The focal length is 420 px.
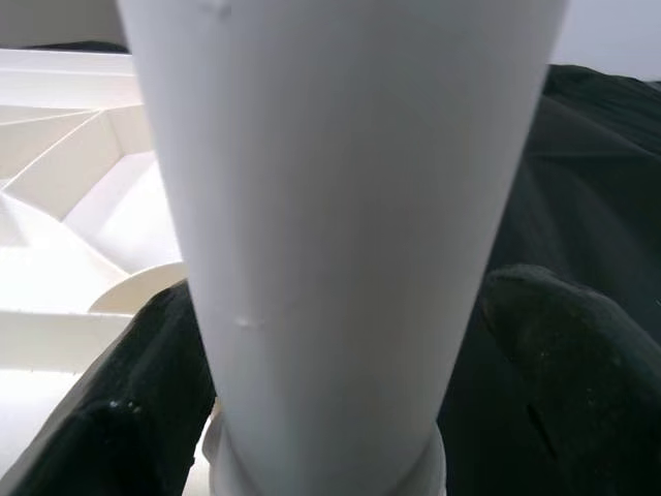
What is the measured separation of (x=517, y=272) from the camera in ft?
0.292

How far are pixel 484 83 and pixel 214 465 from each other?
0.076 metres

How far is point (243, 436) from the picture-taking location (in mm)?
65

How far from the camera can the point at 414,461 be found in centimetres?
7.1

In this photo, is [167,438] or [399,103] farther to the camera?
[167,438]

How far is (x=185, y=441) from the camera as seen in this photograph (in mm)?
67

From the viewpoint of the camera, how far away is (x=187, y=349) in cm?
6.9

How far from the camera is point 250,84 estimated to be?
39 mm

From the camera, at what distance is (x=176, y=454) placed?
0.213 ft

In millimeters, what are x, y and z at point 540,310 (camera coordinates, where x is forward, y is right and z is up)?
(78, 40, -12)

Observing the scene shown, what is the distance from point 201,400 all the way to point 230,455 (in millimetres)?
10

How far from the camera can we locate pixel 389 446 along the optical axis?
62mm

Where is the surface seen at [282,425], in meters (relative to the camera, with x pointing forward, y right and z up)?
(0.059, -0.006, -0.026)

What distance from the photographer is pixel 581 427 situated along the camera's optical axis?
0.213ft

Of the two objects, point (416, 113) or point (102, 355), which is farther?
point (102, 355)

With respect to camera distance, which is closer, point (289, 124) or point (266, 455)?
point (289, 124)

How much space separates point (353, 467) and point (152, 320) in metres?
0.040

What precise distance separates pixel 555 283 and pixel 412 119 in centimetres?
5.6

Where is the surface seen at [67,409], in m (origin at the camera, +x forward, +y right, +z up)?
(0.059, -0.037, -0.023)

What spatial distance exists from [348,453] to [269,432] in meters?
0.012
